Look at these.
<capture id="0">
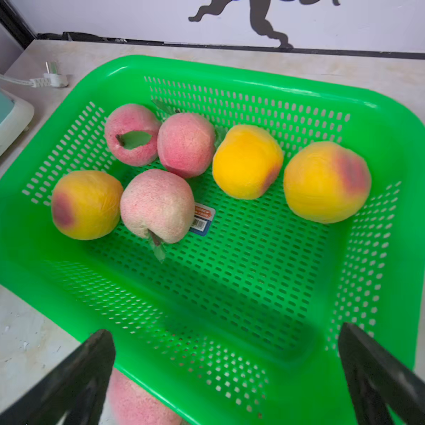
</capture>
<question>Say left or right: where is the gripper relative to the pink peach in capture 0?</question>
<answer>Right.</answer>
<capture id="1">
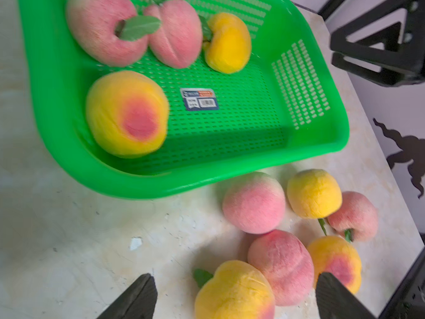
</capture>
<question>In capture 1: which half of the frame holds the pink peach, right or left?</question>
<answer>Right.</answer>
